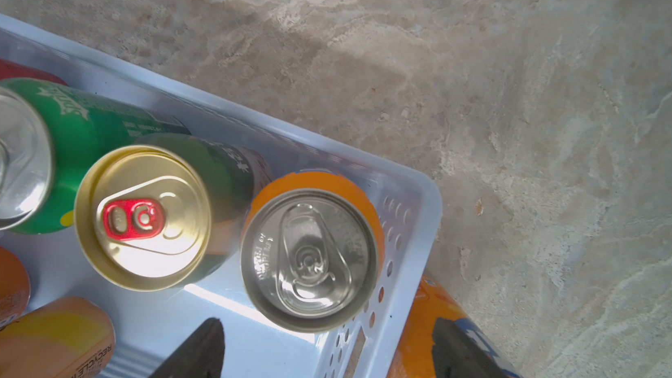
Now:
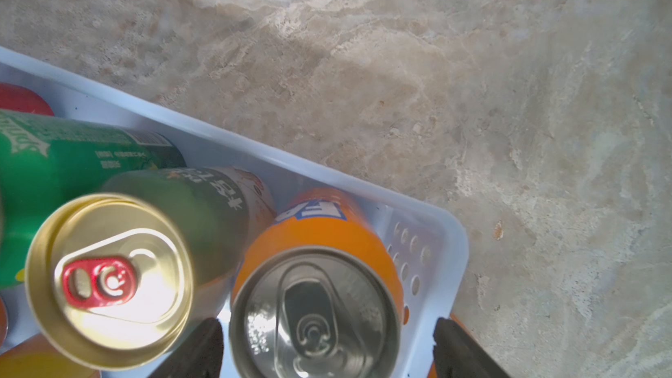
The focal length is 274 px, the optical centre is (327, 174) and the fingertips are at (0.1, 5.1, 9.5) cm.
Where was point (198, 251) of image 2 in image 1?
[215, 196]
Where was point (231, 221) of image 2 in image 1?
[240, 181]
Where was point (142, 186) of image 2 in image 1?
[169, 142]
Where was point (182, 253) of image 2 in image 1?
[202, 196]
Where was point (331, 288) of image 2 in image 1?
[323, 225]
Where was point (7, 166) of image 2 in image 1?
[58, 125]
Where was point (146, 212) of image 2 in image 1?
[173, 162]
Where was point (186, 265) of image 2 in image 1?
[205, 205]
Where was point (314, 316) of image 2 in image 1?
[309, 246]
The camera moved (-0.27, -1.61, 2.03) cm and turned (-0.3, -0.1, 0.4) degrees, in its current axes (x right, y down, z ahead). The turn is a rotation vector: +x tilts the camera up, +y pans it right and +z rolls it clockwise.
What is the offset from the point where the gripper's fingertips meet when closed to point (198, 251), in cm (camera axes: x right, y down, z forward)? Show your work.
Same point in image 1: (215, 196)
Lens distortion: small
Corrected for the turn = (215, 196) rotated by (0.3, 0.1, -0.4) degrees = (216, 195)
Disparity in y = 195 - 251 = -56 px
Pixels from centre = 195 - 174 = 21 px
Depth = (focal length * move down - pixels from centre * move ahead) / disparity = (274 * (-1.61) - 21 * 2.03) / (-56) = (-441.14 - 42.63) / (-56) = -483.77 / (-56) = 8.6 cm
Right of the camera ~ -4.0 cm
Down from the camera ~ 2.2 cm
Offset = (right, down, depth) - fingertips = (-4.0, 2.2, 8.6) - (0.1, 5.1, 9.5) = (-4.1, -2.9, -0.9) cm
Would the fingertips close on that exact spot? no
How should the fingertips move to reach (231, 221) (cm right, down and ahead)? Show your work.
Same point in image 1: (240, 181)
Lens distortion: small
Corrected for the turn = (240, 181) rotated by (0.3, 0.1, -0.4) degrees = (241, 180)
Disparity in y = 180 - 221 = -41 px
Pixels from centre = 180 - 174 = 6 px
Depth = (focal length * move down - pixels from centre * move ahead) / disparity = (274 * (-1.61) - 6 * 2.03) / (-41) = (-441.14 - 12.18) / (-41) = -453.32 / (-41) = 11.1 cm
Right of the camera ~ -3.8 cm
Down from the camera ~ 1.7 cm
Offset = (right, down, depth) - fingertips = (-3.8, 1.7, 11.1) - (0.1, 5.1, 9.5) = (-3.9, -3.4, 1.6) cm
Would the fingertips close on that exact spot? no
